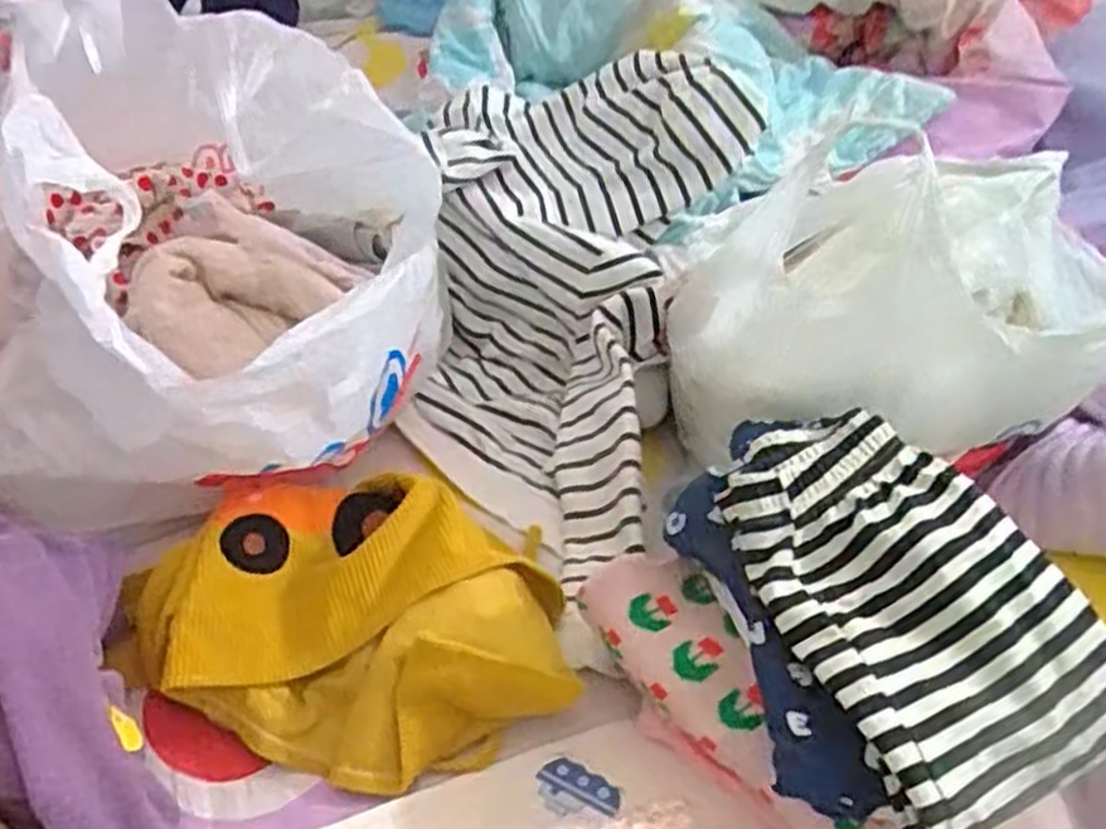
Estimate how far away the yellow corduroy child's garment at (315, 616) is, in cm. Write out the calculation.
Edge pixels: (107, 664), (571, 667)
Physical span: about 29.8 cm
Apparent span = sqrt((571 - 107)^2 + (667 - 664)^2) = 464 px
Focal length: about 940 px
Depth = focal length * physical span / apparent span = 940 * 29.8 / 464 = 60.4 cm
